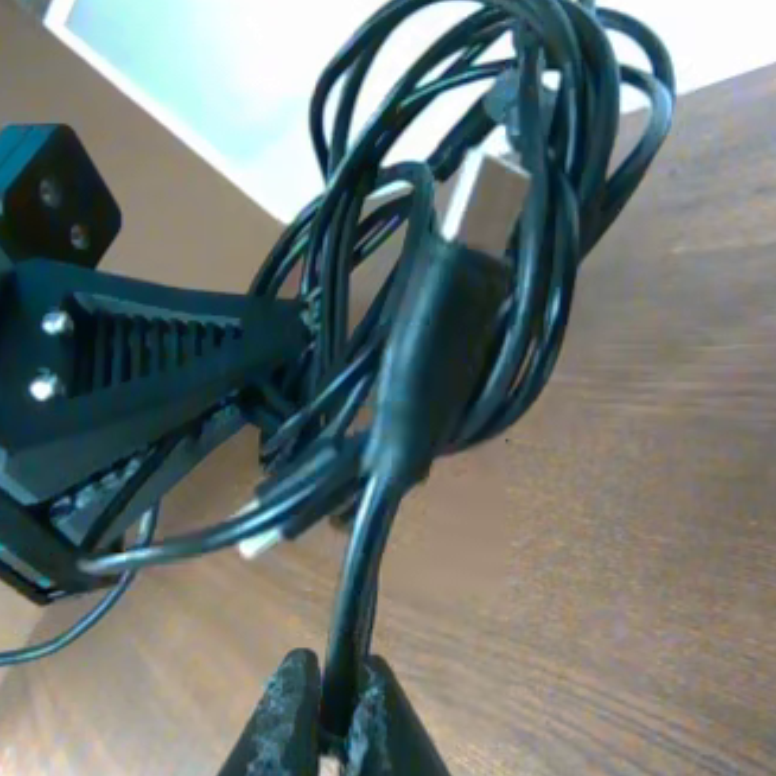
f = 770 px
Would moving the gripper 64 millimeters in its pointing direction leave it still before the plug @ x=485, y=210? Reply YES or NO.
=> NO.
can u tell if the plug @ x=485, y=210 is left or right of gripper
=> right
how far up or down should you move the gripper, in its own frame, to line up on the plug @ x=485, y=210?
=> Up: 53 millimeters.
